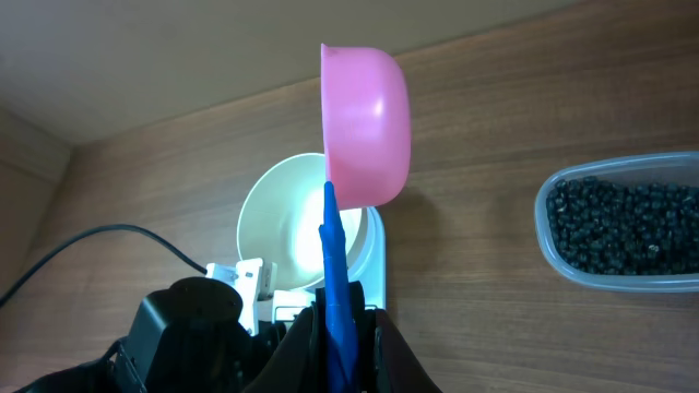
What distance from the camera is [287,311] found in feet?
1.491

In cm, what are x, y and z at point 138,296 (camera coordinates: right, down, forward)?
(-35.6, 17.2, 60.3)

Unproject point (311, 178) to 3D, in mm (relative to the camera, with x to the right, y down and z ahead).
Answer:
(-45, -23, 468)

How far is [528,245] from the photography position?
0.397m

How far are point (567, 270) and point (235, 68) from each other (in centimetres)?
60.1

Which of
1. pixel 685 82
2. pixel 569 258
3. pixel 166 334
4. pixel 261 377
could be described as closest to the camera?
pixel 261 377

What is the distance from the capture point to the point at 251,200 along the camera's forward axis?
0.448 metres

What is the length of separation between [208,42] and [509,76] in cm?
48.3

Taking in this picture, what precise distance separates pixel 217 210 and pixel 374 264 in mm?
317

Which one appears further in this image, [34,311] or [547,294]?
[34,311]

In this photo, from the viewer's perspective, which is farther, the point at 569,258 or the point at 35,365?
the point at 35,365

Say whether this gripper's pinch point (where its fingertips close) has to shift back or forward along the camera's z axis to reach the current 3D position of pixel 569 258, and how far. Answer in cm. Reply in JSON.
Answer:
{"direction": "forward", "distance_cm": 21.8}

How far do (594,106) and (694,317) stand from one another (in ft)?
0.810

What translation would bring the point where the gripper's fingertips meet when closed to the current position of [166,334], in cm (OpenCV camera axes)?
(-11.9, 5.7, 13.9)

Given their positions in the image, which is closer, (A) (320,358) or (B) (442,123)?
(A) (320,358)

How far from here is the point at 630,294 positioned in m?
0.343

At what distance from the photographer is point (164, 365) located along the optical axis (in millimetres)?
239

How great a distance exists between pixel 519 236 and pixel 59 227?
3.028ft

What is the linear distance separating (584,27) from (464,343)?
1.472 ft

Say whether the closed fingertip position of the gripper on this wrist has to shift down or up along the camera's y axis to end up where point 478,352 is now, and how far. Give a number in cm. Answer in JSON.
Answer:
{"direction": "down", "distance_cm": 13.1}

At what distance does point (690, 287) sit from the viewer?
0.276 m

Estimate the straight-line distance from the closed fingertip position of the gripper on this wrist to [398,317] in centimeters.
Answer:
35.0

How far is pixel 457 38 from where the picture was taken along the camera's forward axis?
0.559 metres

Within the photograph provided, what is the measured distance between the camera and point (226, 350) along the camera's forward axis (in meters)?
0.270

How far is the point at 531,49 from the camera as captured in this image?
1.637 feet

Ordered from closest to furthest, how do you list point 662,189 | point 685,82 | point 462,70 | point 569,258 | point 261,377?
point 261,377 < point 569,258 < point 662,189 < point 685,82 < point 462,70

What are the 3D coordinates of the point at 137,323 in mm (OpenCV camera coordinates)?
(-147, 90, 247)
